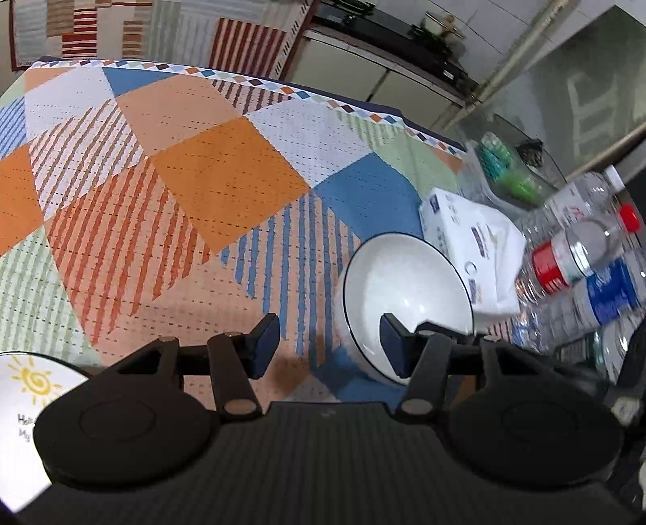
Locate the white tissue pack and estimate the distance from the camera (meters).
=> (472, 246), 0.27 m
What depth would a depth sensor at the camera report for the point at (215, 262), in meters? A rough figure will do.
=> approx. 0.22 m
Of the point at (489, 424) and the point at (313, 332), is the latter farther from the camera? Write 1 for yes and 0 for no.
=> 1
